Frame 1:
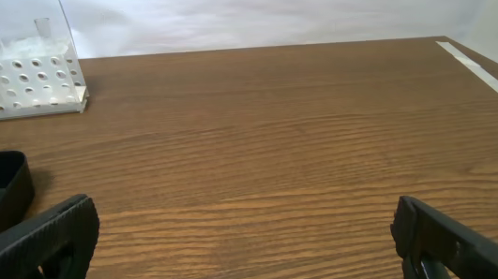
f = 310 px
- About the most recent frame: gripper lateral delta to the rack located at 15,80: left by 0.314 m
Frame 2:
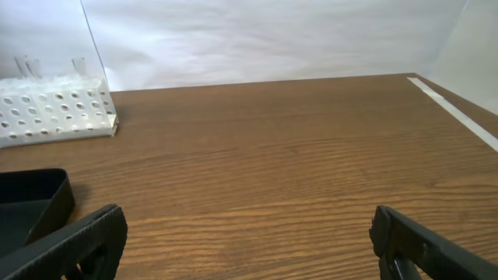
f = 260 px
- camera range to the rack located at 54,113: 0.391 m
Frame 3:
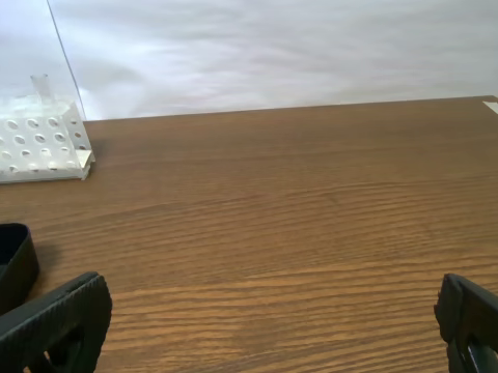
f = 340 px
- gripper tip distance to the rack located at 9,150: 0.431 m
